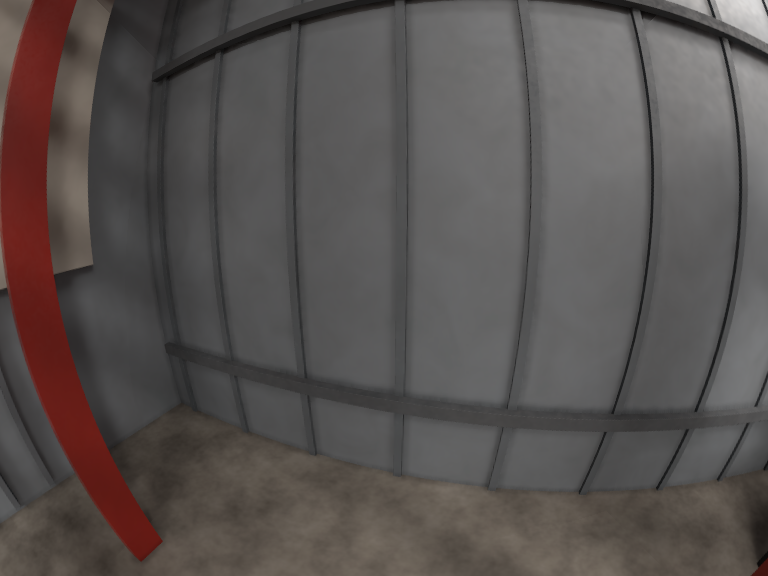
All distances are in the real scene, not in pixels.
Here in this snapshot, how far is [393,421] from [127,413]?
2112mm

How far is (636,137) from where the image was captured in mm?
1084

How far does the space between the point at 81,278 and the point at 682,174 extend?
3.55 m

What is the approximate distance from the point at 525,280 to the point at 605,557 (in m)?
1.59

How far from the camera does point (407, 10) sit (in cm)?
124.7

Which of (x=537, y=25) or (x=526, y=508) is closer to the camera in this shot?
(x=537, y=25)

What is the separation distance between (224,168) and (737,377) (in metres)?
3.39

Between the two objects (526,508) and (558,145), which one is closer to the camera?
(558,145)

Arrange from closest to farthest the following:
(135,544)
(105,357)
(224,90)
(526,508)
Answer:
1. (135,544)
2. (526,508)
3. (224,90)
4. (105,357)

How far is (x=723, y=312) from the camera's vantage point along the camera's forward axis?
107.6cm

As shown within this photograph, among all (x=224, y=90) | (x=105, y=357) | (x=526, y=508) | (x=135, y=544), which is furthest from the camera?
(x=105, y=357)

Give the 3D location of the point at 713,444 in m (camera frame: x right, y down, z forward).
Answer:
(2.138, 1.015, 1.185)

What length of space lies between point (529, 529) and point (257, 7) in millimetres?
3521

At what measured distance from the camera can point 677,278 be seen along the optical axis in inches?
45.44

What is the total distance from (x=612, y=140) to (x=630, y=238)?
1.493 ft

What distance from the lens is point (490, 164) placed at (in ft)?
4.40

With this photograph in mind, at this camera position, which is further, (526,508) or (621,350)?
(526,508)

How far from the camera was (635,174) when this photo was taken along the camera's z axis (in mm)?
1130

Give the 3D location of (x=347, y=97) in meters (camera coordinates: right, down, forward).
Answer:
(-0.183, -0.955, 1.457)

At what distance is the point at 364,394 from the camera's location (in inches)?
68.59

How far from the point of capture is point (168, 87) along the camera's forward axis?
1.79 m

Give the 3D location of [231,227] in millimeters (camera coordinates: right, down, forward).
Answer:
(-934, -371, 1849)

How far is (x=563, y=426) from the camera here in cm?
142.2
